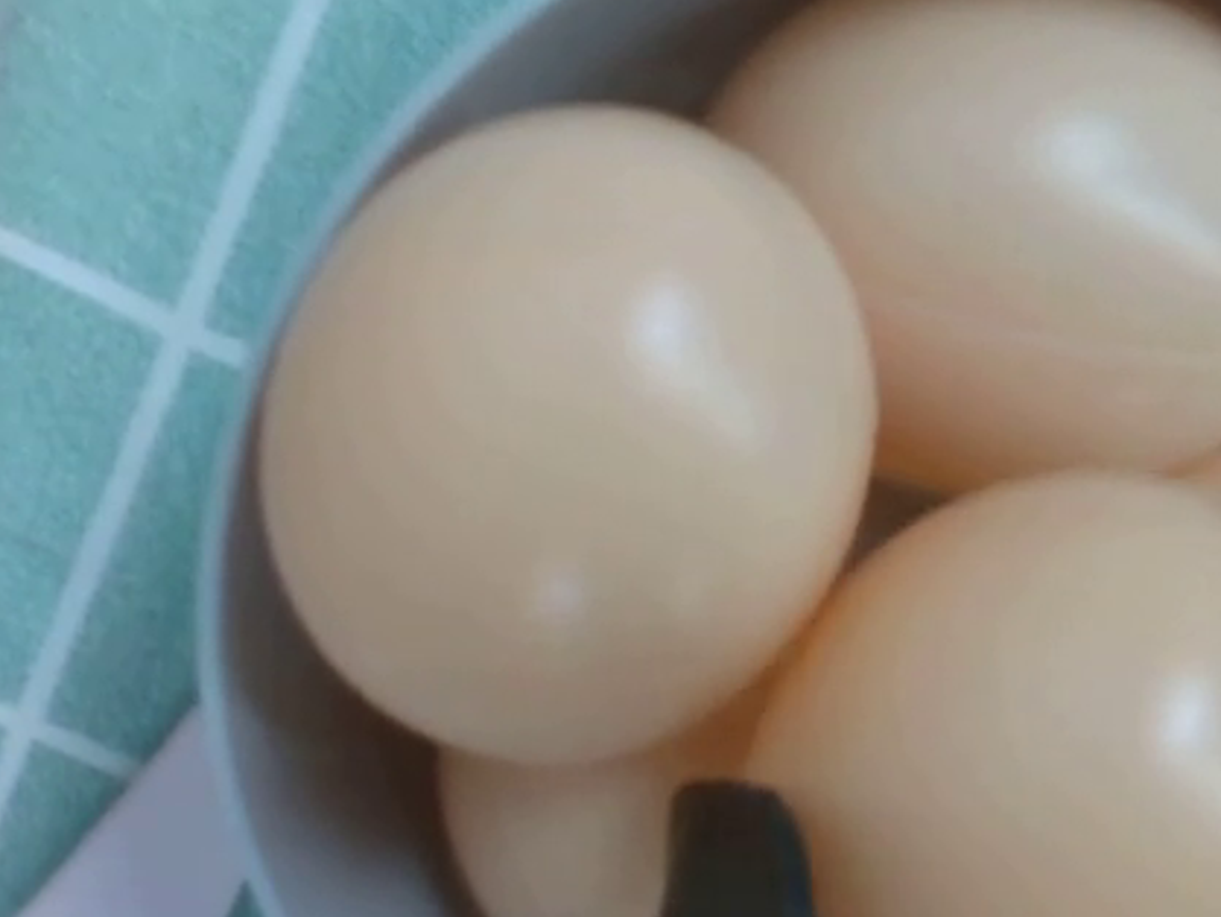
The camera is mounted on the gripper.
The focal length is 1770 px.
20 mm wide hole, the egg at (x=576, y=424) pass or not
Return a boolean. false
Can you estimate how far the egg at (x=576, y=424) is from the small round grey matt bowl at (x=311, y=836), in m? ~0.056 m
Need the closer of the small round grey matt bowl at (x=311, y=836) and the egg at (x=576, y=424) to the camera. the egg
